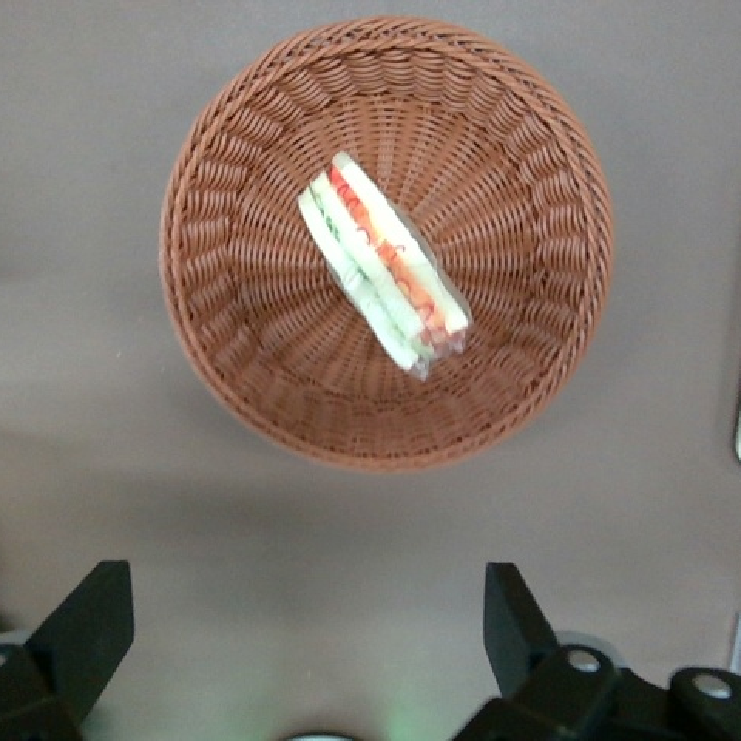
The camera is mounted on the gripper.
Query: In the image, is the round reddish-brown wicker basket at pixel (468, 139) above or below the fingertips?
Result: In the image, the round reddish-brown wicker basket at pixel (468, 139) is above the fingertips.
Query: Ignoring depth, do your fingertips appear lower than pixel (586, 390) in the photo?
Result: Yes.
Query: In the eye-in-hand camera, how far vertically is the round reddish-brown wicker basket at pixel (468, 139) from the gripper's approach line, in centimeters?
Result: Seen from the wrist camera, the round reddish-brown wicker basket at pixel (468, 139) sits off the gripper axis vertically, at 16.9 cm up.
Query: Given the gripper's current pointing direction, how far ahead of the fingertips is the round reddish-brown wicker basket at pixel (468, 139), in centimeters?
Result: The round reddish-brown wicker basket at pixel (468, 139) lies ahead of the gripper tips, along the gripper axis, by 26.3 cm.
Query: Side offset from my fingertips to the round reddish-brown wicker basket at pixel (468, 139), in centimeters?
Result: With respect to the gripper tips, the lateral displacement of the round reddish-brown wicker basket at pixel (468, 139) is 8.7 cm right.
